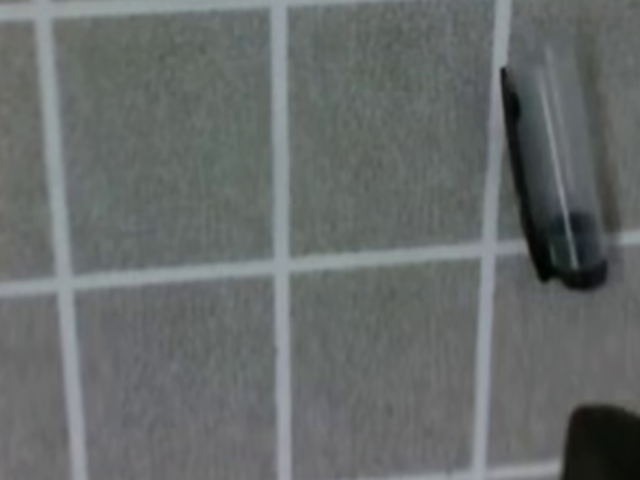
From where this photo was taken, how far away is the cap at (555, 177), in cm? Its depth is about 19.1 centimetres.
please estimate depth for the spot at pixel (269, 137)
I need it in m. Looks like 0.182 metres.
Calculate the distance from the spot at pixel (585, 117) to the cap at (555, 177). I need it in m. I'd say 0.012 metres.
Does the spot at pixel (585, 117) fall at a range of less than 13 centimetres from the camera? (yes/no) no
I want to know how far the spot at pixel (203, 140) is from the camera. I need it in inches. Depth: 7.1 inches.
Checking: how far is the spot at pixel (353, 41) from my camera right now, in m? The depth is 0.179 metres.
